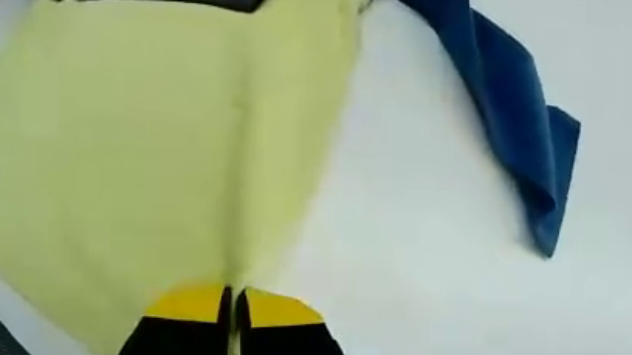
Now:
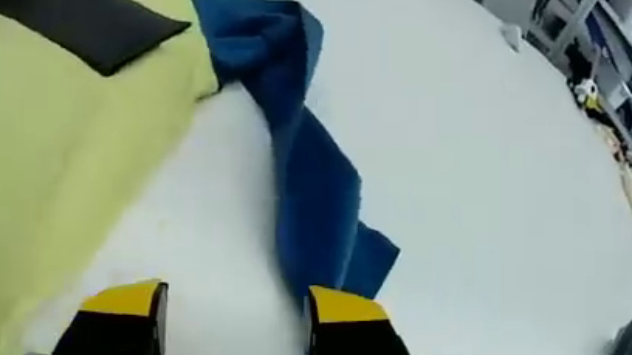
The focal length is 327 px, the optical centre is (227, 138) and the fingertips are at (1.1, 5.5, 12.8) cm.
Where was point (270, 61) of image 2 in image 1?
out of view
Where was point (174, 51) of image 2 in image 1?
out of view
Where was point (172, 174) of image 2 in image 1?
[368, 84]
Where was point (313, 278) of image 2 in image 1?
[528, 164]
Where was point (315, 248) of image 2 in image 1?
[520, 134]
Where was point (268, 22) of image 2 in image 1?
out of view
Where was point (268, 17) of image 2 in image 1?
out of view
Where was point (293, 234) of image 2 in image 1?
[499, 125]
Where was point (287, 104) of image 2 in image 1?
out of view
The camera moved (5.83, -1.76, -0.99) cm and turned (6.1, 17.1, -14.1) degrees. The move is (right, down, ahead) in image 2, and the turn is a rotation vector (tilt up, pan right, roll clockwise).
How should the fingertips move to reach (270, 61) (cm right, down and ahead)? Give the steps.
Same point in image 1: out of view, so can't triangulate
Depth by eye: about 23.5 cm
Right of the camera: about 3.1 cm
Down from the camera: about -5.7 cm
Offset = (right, down, depth) - fingertips = (3.1, -5.7, 23.5) - (1.1, 5.5, 12.8) = (2.0, -11.2, 10.7) cm
Between the fingers? no
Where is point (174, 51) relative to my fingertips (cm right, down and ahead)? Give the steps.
Same point in image 1: out of view, so can't triangulate
Depth by eye: about 24.5 cm
Right of the camera: about -4.1 cm
Down from the camera: about -6.8 cm
Offset = (right, down, depth) - fingertips = (-4.1, -6.8, 24.5) - (1.1, 5.5, 12.8) = (-5.2, -12.3, 11.7) cm
Between the fingers? no
